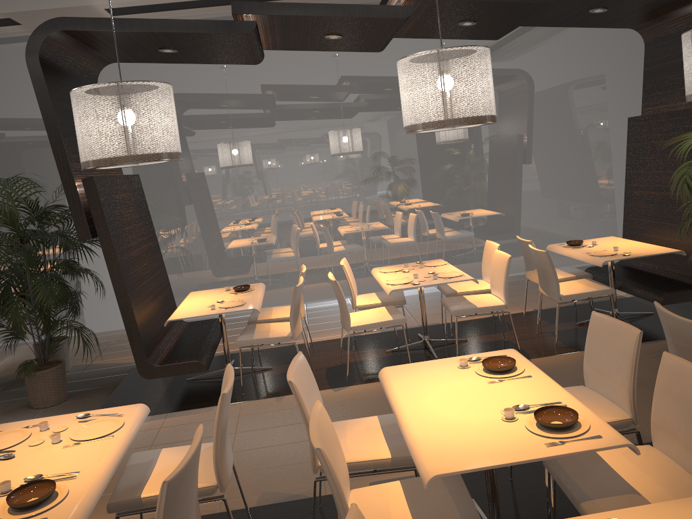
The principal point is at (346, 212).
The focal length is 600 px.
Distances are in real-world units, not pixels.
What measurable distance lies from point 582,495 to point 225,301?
146 inches

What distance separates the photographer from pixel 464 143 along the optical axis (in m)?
7.95

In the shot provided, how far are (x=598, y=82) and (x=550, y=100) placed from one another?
2.31 feet

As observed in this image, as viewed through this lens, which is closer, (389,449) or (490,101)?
(389,449)

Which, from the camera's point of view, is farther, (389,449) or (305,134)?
(305,134)

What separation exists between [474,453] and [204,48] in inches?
166

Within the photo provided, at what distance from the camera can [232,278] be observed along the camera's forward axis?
307 inches

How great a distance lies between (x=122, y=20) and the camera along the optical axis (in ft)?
15.1

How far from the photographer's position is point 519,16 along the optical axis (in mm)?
5310

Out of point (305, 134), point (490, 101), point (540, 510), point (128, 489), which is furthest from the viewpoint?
point (305, 134)

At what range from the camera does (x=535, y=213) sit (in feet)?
26.6

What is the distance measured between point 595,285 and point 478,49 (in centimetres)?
276

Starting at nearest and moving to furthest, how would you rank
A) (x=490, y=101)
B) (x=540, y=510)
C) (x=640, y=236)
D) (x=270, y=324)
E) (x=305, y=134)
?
1. (x=540, y=510)
2. (x=490, y=101)
3. (x=270, y=324)
4. (x=640, y=236)
5. (x=305, y=134)

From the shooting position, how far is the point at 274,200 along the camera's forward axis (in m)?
7.77

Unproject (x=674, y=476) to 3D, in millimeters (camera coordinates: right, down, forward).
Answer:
(1301, 1045, 2363)

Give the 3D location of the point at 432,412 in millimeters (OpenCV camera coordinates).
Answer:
(377, 868, 2591)

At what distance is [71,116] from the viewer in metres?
4.95

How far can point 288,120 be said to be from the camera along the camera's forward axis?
771 centimetres

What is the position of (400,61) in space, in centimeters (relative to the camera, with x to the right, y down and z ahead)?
(36, -100, 396)

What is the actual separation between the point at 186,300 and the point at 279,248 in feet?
7.44

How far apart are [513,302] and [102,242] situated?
457cm

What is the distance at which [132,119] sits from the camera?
142 inches

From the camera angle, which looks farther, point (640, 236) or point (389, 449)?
point (640, 236)
